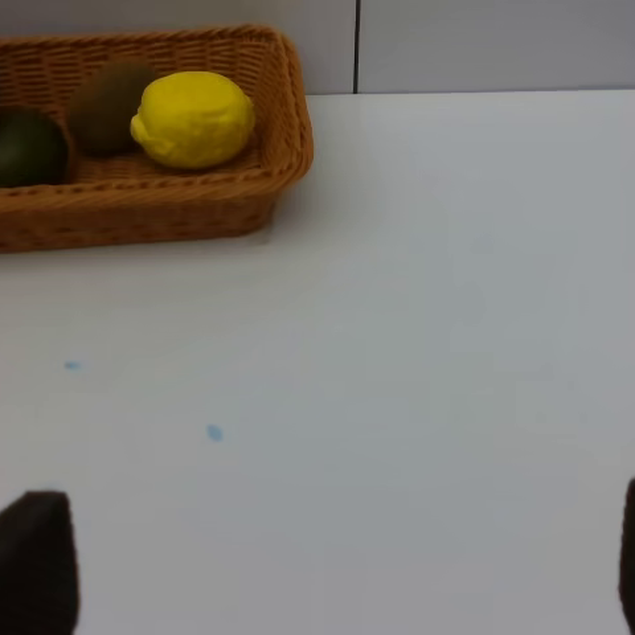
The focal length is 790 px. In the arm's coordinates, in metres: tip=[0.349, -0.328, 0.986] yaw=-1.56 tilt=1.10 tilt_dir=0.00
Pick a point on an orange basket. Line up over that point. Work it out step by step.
Orange basket: pixel (122, 199)
Where the gripper would land: below the picture
Gap right in the picture ≈ -0.118 m
Gap up in the picture ≈ 0.314 m
Picture right, in the arm's axes = (cos(yaw), sin(yaw)) = (cos(-1.56), sin(-1.56)) = (0.011, -1.000)
Picture up, in the arm's axes = (-sin(yaw), cos(yaw)) = (1.000, 0.011)
Move = gap right × picture right + gap up × picture up = -0.118 × (0.011, -1.000) + 0.314 × (1.000, 0.011) = (0.313, 0.121) m
New position = tip + move = (0.349, -0.328) + (0.313, 0.121) = (0.662, -0.207) m
Length of the move = √(0.313² + 0.121²) = 0.336 m
Already lined up (within 0.02 m)? 0.336 ≥ 0.02, so no
